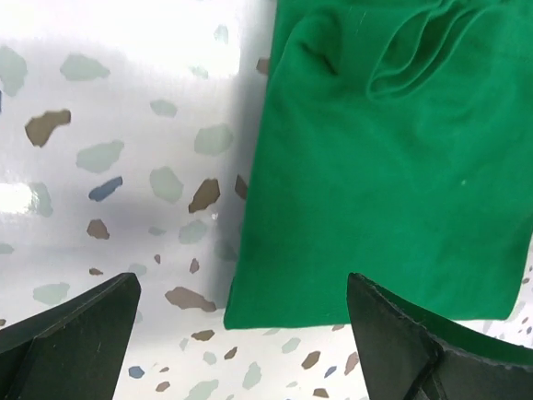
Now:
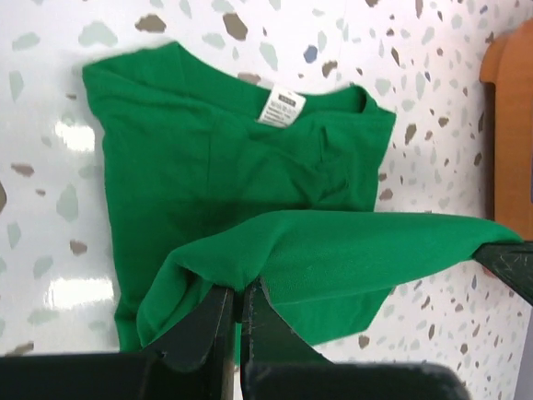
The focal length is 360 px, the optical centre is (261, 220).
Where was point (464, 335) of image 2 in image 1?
out of view
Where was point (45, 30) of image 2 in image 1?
out of view
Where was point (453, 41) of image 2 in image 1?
out of view
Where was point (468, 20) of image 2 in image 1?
out of view
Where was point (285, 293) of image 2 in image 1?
moved
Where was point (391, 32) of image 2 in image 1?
out of view
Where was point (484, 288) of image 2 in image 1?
out of view
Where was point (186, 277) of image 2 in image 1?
moved
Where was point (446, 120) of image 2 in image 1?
out of view
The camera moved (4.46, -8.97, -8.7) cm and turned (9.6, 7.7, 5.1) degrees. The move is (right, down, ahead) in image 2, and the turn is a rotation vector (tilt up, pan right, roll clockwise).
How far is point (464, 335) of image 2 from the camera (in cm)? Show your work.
Same point in image 1: out of view, so can't triangulate
Estimated depth ≈ 50.7 cm
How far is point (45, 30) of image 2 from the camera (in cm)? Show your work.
Same point in image 1: out of view, so can't triangulate
Estimated depth ≈ 20.2 cm
